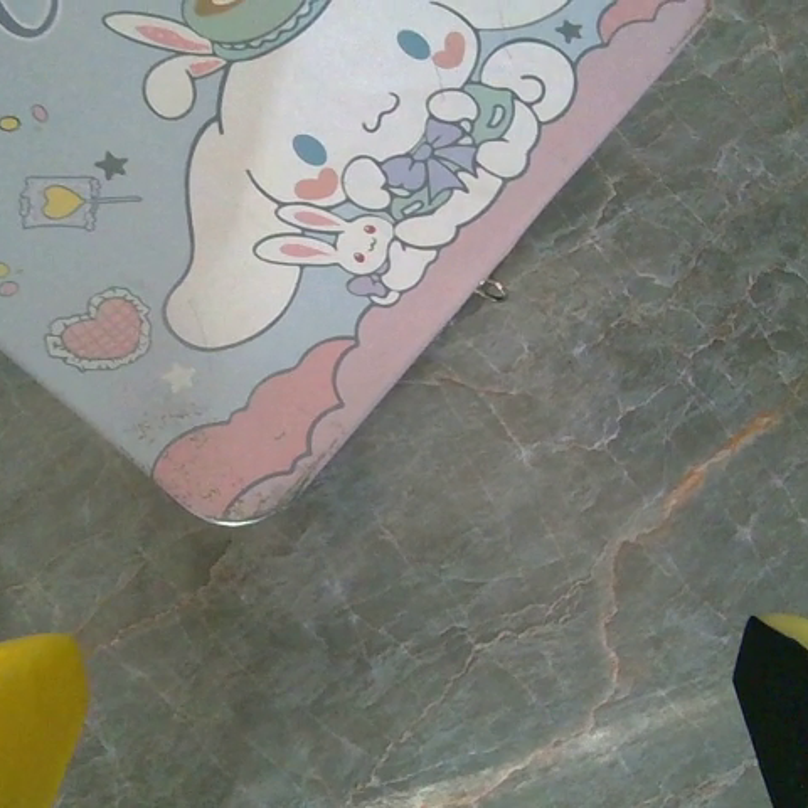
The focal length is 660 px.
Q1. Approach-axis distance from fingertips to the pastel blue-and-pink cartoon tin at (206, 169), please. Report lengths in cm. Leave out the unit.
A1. 7.5

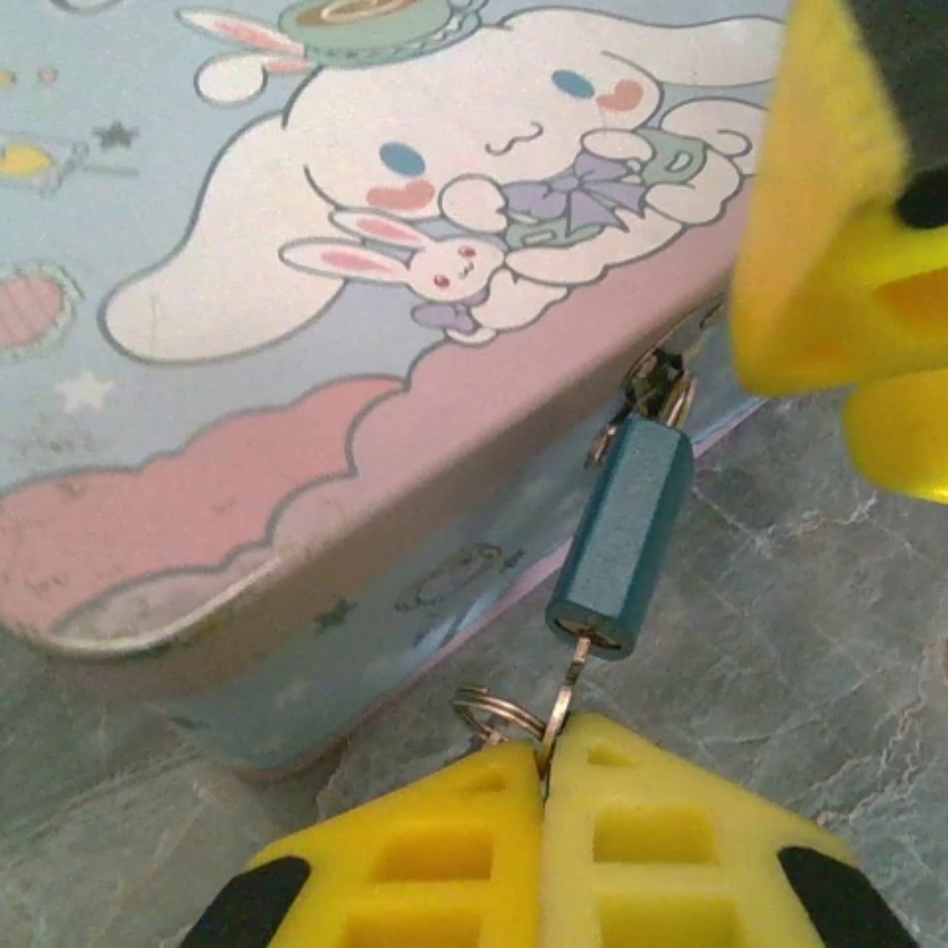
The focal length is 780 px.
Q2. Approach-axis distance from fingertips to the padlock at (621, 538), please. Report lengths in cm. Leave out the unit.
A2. 0.9

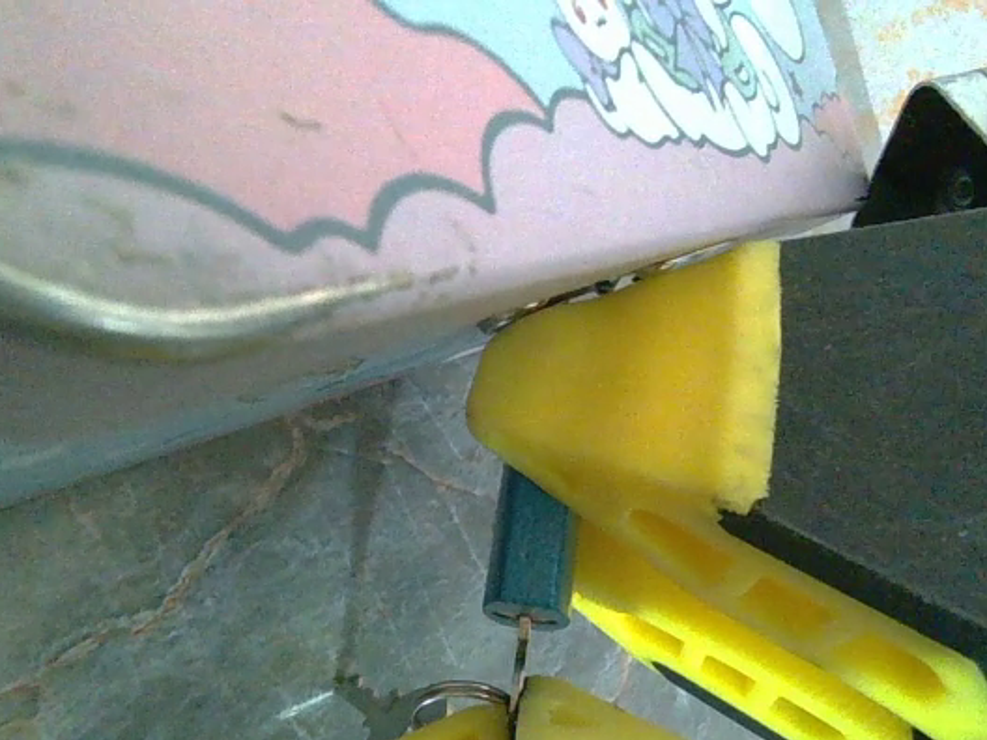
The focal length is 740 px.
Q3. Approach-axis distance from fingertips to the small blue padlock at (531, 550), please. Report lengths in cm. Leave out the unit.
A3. 0.6

